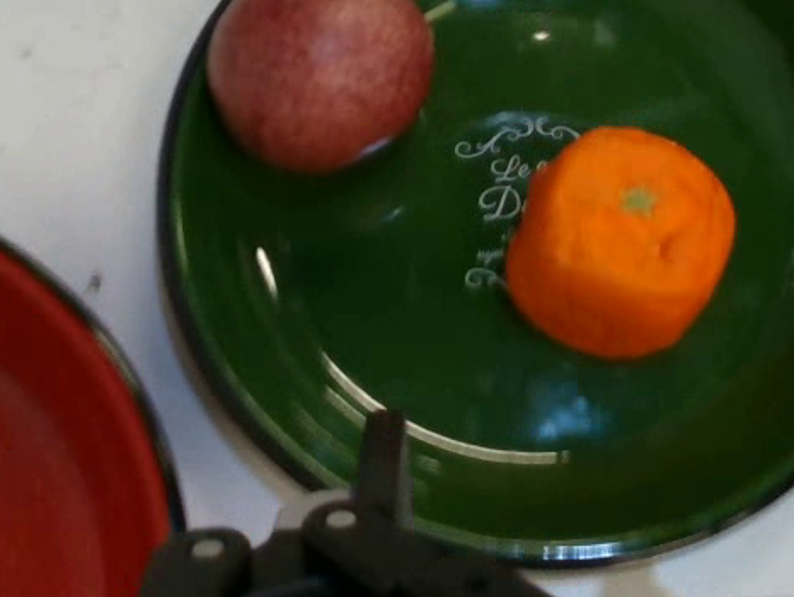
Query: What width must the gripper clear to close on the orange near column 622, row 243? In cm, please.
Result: about 5.9 cm
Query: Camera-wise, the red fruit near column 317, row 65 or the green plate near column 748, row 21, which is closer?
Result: the red fruit
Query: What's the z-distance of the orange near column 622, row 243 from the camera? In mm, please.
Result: about 283 mm
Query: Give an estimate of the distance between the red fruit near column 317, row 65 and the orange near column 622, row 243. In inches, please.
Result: about 3.8 in
